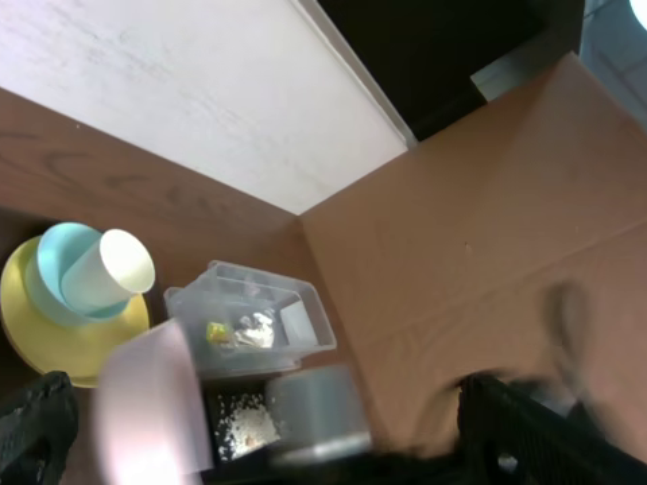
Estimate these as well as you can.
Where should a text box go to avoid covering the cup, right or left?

Right

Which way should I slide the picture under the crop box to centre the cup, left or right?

Right

